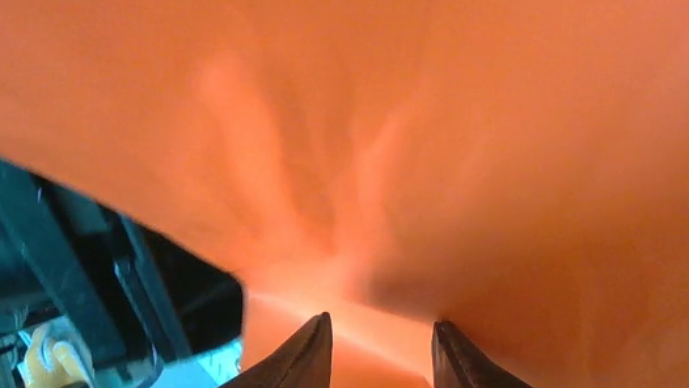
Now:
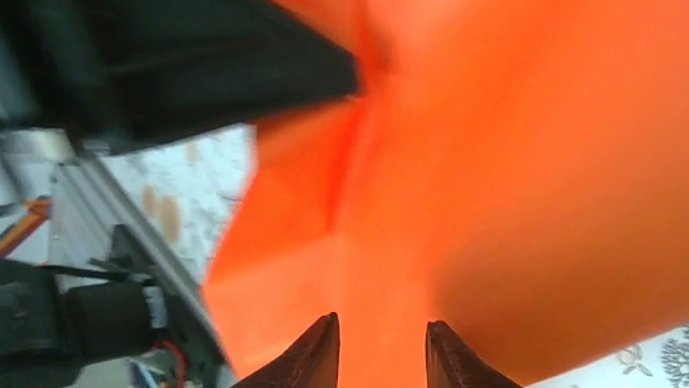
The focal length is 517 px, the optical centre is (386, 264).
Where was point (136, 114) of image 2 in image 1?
moved
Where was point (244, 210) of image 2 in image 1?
moved
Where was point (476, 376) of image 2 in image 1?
on the gripper
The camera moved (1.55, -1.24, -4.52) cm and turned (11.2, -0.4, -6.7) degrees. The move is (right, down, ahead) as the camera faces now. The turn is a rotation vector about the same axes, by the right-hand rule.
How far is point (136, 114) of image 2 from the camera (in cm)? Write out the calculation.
Same point in image 1: it moved, so can't triangulate
Estimated depth ≈ 16.0 cm
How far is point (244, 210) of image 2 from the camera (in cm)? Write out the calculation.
Same point in image 1: it moved, so can't triangulate
Estimated depth ≈ 20.0 cm
